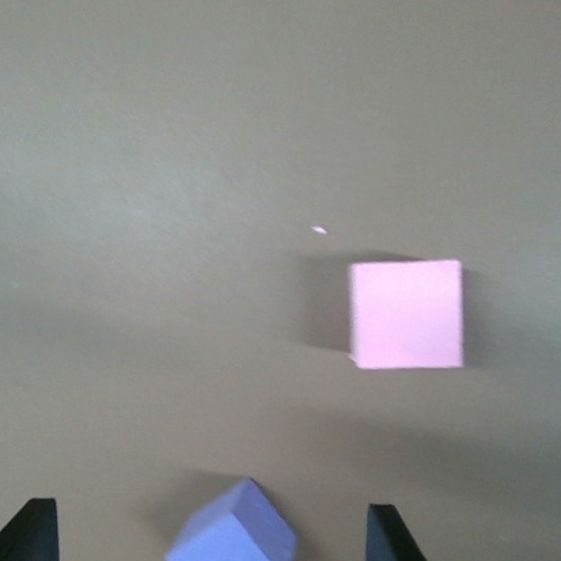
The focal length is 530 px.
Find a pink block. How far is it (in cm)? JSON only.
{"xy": [406, 304], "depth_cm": 30.4}
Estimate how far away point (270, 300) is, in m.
0.376
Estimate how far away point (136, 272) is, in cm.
38.9
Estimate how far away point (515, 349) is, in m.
0.355
